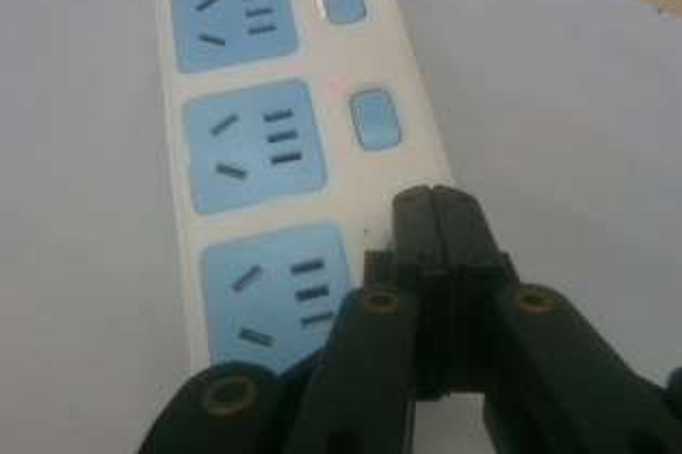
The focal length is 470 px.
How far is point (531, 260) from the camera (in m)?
0.14
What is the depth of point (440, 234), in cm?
8.6
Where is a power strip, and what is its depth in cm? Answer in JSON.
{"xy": [302, 130], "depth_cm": 12.5}
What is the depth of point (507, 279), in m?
0.08
